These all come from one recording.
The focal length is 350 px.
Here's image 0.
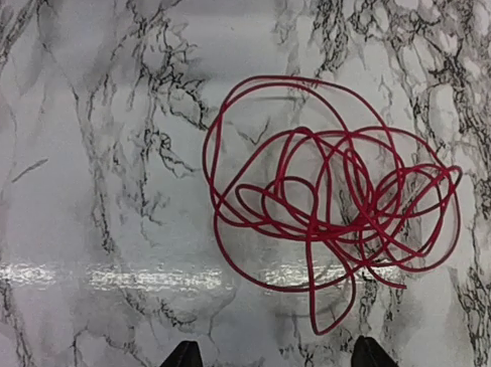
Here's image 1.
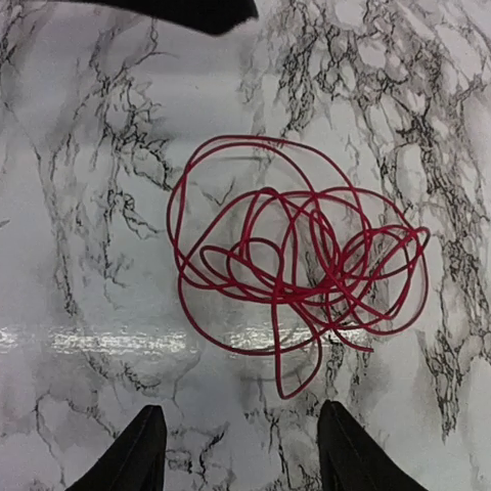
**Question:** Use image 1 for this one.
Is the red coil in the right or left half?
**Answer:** right

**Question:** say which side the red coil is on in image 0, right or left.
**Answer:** right

